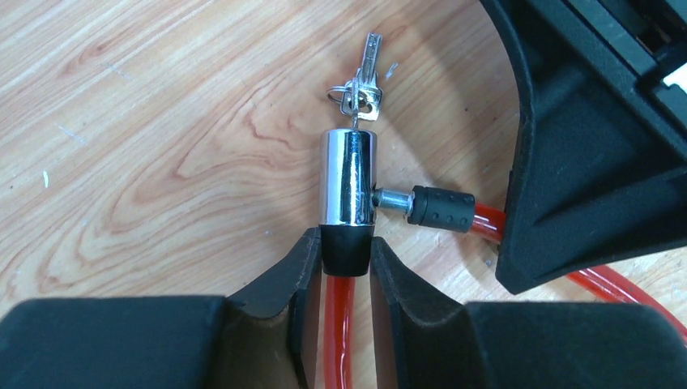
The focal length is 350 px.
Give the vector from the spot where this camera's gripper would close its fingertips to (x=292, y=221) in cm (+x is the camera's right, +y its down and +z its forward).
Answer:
(-2.6, -0.8, 1.3)

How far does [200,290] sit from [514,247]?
0.449 ft

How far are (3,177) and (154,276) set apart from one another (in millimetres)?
80

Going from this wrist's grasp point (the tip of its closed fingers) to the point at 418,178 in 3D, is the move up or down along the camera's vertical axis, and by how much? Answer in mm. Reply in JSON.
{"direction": "up", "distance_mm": 28}

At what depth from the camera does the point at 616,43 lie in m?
0.084

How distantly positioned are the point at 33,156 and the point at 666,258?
0.307 metres

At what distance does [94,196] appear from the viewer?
0.157 m

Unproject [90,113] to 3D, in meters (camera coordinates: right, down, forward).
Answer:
(-0.119, -0.039, 0.158)

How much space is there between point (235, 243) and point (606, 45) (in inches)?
5.90

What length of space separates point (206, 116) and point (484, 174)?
13.4cm

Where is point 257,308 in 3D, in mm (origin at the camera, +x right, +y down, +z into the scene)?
(-19, 22, 71)

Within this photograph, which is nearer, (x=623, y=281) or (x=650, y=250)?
(x=650, y=250)

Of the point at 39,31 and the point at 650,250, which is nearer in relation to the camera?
the point at 650,250

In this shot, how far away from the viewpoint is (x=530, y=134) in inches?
4.31

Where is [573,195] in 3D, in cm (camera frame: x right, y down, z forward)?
(7.7, -0.1, 11.9)

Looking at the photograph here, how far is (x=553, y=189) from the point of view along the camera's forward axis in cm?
12.0

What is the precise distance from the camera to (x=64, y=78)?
0.518 feet

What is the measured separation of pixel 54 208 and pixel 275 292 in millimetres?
137

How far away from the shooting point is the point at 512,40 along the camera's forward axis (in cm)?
9.5

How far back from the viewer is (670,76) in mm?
83

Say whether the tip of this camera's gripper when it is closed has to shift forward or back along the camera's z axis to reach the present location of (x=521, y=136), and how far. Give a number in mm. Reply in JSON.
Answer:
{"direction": "back", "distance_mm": 37}

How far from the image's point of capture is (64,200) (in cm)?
15.6

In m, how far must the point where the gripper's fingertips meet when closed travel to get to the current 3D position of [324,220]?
0.016

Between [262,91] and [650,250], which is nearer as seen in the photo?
[650,250]

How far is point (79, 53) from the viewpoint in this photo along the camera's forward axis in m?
0.159
